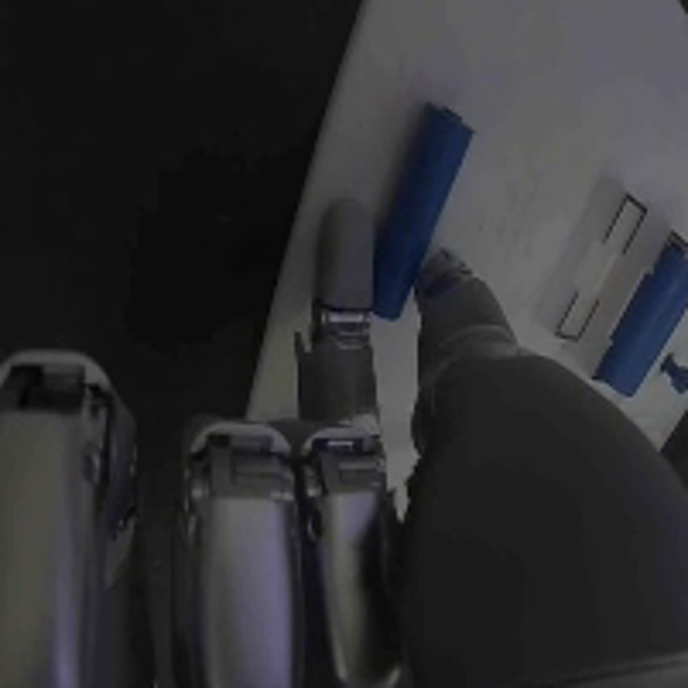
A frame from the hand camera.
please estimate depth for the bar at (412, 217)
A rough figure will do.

124 mm

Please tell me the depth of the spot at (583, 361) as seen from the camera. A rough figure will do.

196 mm

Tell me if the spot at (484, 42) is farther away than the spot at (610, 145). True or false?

false

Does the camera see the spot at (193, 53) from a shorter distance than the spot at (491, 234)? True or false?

true

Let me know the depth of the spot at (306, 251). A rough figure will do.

133 mm

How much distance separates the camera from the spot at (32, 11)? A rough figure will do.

80 mm

